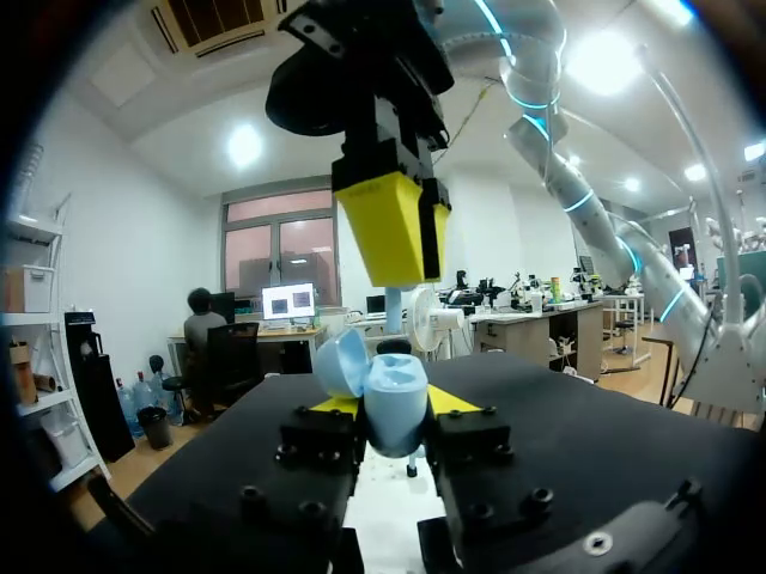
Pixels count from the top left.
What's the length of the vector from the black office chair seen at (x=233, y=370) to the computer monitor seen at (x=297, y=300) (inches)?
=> Estimated: 41.5 in.
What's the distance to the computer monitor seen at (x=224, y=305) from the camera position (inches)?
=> Estimated at 84.1 in.
